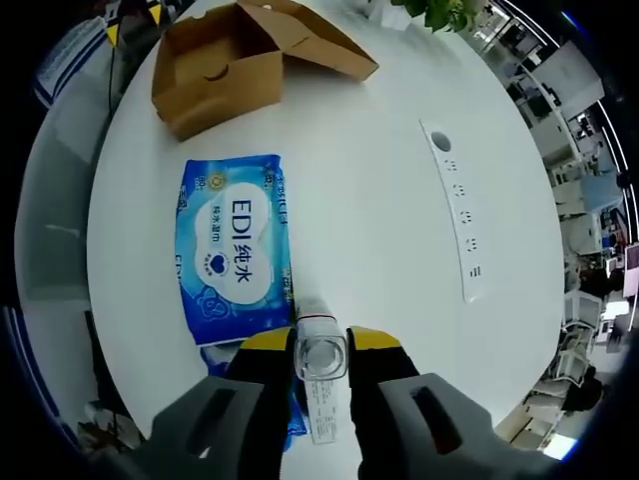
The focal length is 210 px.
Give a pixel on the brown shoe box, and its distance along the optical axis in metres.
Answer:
[215, 72], 0.148 metres

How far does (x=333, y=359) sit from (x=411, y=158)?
27.2 centimetres

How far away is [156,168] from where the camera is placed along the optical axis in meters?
0.211

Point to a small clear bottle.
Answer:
(319, 358)

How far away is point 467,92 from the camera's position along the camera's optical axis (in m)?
0.340

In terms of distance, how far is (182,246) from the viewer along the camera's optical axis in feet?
0.564

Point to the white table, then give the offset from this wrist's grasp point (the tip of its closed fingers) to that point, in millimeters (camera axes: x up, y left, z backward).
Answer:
[369, 180], offset (124, -49, -120)

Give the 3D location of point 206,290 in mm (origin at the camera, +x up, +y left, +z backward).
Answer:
(-49, 104, -168)

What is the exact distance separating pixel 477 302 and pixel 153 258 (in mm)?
455

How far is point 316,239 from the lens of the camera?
0.746 feet

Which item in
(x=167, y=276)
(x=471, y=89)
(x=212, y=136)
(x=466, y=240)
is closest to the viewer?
(x=167, y=276)

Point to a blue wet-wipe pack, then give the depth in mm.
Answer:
(233, 245), 178 mm

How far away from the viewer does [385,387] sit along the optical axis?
0.053m

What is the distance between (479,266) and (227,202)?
352 millimetres

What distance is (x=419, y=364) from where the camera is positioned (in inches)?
8.73

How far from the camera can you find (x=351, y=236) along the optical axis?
0.767ft

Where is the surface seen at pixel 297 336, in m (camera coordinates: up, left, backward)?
(-0.053, 0.012, -0.102)

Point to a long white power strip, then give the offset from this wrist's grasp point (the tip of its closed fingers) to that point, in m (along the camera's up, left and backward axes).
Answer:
(454, 208), offset (0.096, -0.186, -0.136)

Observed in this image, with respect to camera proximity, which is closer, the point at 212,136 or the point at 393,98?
the point at 212,136

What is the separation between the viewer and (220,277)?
0.172 m

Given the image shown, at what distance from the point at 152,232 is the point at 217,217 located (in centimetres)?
11.4

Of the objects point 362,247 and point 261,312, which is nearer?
point 261,312
